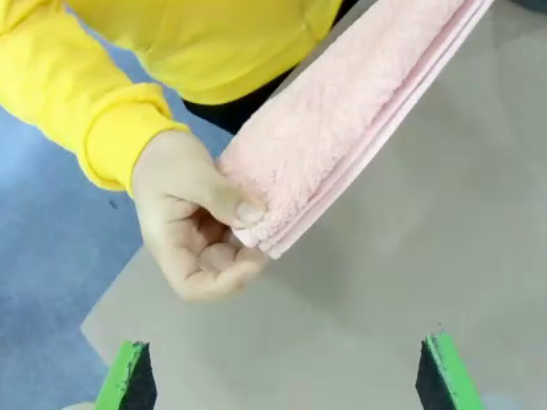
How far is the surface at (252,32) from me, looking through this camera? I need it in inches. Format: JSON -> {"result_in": 24.5}
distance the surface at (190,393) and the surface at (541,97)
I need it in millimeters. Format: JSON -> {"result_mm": 653}
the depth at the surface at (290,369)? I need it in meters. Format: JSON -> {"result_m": 0.620}
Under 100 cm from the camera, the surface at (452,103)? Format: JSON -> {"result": true}
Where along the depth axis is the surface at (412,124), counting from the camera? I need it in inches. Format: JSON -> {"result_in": 24.9}
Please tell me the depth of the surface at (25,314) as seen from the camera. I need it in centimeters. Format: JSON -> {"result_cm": 181.0}
